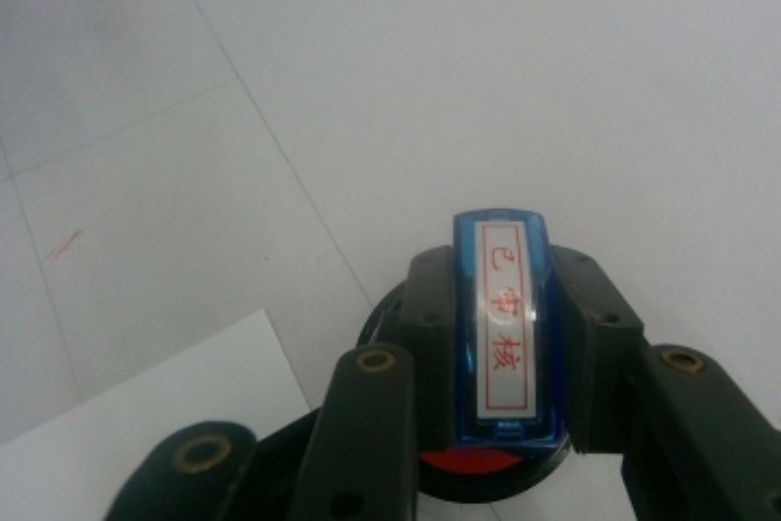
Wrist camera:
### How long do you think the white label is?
The maximum extent of the white label is roughly 3.8 cm.

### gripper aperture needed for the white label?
From the image, the width of the white label is estimated at 1.0 cm.

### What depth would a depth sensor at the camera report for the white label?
From the viewpoint of this photo, the white label is 8.6 cm away.

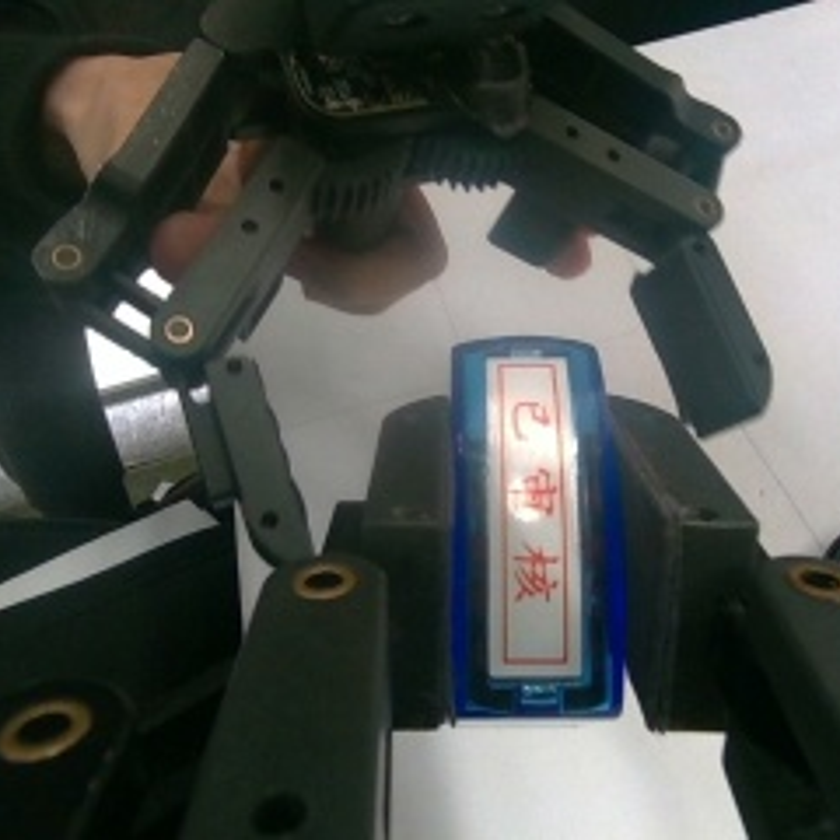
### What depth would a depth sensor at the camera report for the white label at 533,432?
From the viewpoint of this photo, the white label at 533,432 is 9.4 cm away.

